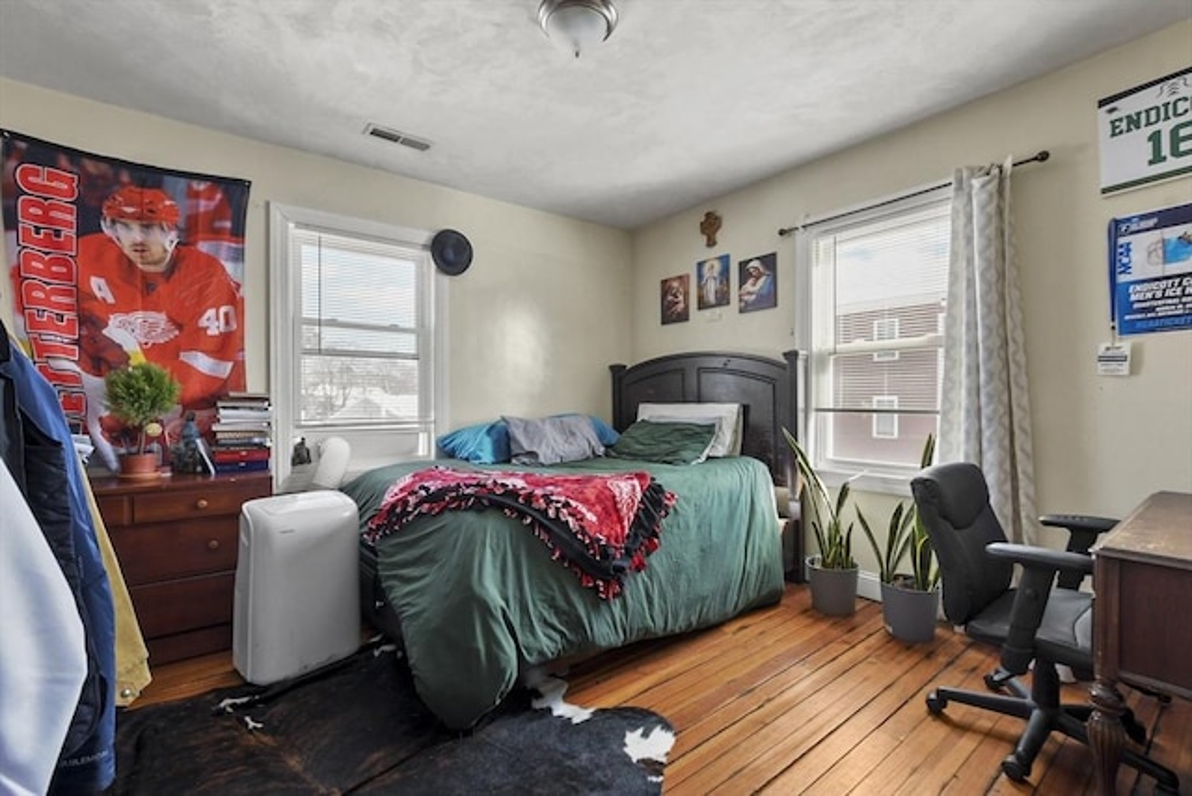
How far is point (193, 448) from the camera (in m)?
2.628
